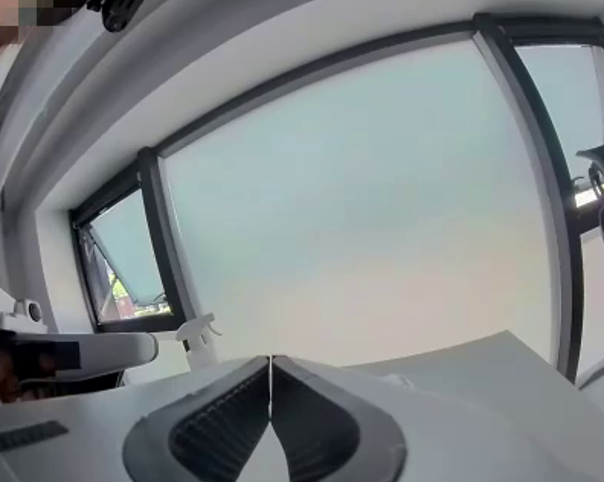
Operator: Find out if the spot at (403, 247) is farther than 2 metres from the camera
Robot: No
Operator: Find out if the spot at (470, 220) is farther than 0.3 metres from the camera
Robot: Yes
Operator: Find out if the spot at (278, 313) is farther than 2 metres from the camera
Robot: No
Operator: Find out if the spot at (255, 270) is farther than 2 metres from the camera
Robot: No
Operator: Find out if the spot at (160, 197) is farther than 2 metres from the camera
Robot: No
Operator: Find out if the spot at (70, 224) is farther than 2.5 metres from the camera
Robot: No
